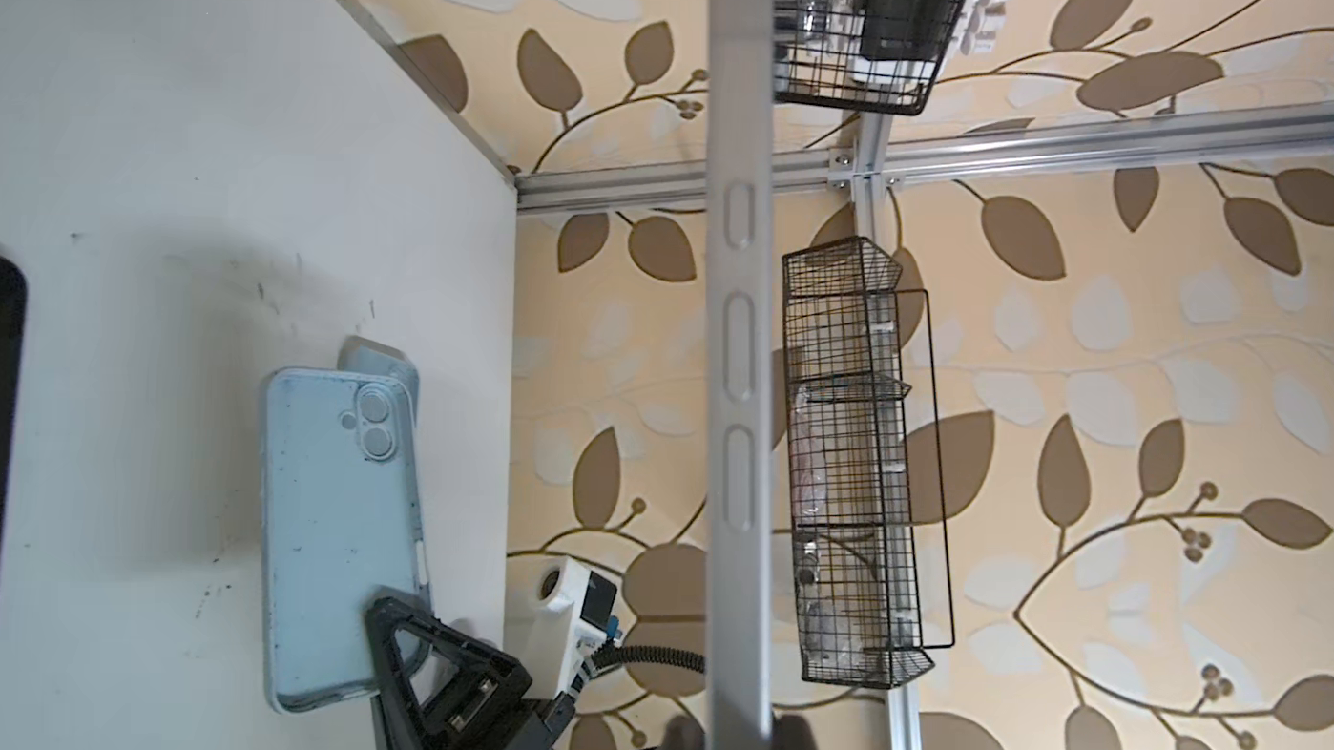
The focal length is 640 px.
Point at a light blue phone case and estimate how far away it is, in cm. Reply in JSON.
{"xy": [342, 531], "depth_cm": 32.8}
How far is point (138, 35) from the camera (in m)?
0.318
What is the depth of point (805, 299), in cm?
69.9
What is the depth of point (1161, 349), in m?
0.693
